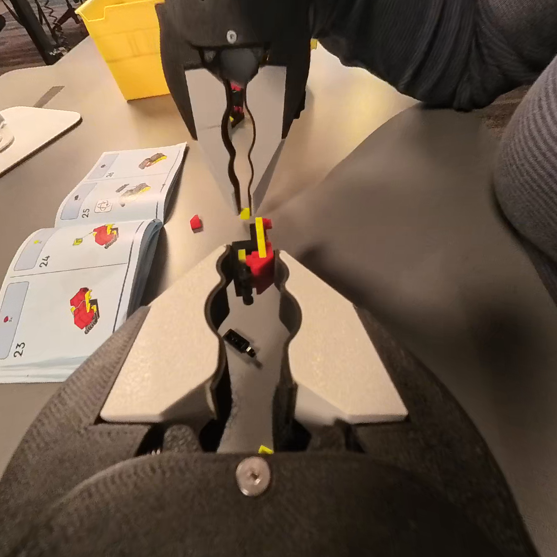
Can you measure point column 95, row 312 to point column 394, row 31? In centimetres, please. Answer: 31.1 centimetres
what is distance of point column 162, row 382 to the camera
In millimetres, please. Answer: 68 millimetres
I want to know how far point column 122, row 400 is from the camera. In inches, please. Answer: 2.5 inches
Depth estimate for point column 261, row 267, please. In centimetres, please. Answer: 12.9 centimetres
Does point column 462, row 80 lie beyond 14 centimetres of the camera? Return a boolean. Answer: true
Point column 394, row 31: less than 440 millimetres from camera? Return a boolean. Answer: true
